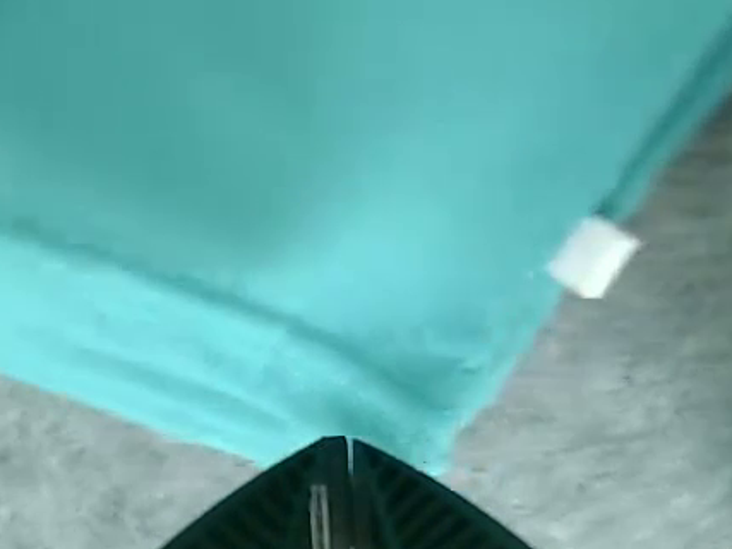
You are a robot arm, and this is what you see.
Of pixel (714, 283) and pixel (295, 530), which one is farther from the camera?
pixel (714, 283)

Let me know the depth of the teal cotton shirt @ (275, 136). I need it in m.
0.152

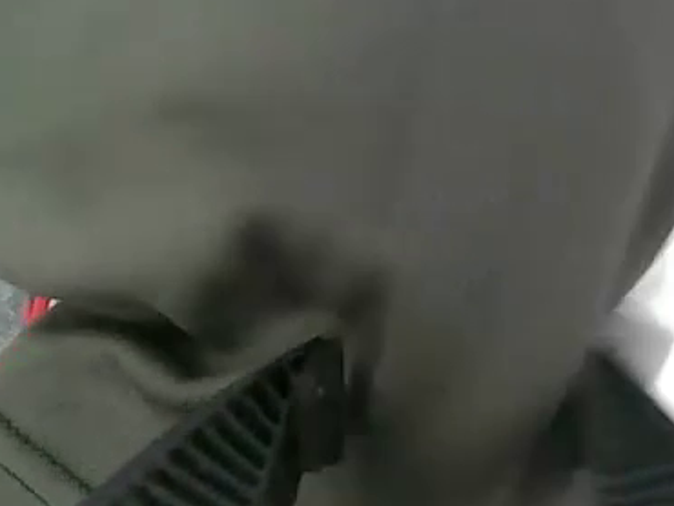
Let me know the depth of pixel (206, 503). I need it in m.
0.096

